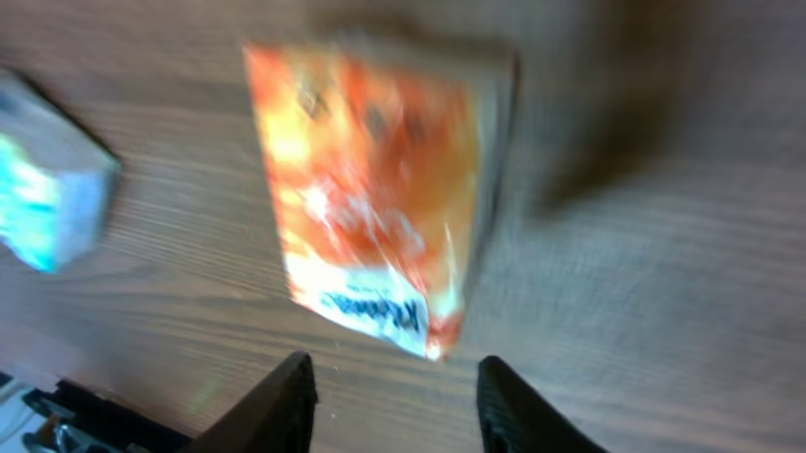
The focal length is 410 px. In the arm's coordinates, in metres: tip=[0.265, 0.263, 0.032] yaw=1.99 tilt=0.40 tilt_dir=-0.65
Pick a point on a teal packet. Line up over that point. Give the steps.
Teal packet: at (59, 169)
Spot straight below the gripper: (416, 334)
Gap right in the image ≈ -0.138 m
Gap up in the image ≈ 0.017 m
Image right, in the arm's axes = (cos(yaw), sin(yaw)) = (cos(1.99), sin(1.99)) = (-0.407, 0.913)
Image up, in the arm's axes = (-sin(yaw), cos(yaw)) = (-0.913, -0.407)
Move = gap right · image right + gap up · image up = -0.138 · (-0.407, 0.913) + 0.017 · (-0.913, -0.407) = (0.041, -0.133) m
Goal = tip + move = (0.265, 0.263) + (0.041, -0.133) = (0.306, 0.130) m
Length of the move = √(0.041² + (-0.133)²) = 0.139 m
Already lined up (within 0.02 m)? 0.139 ≥ 0.02, so no
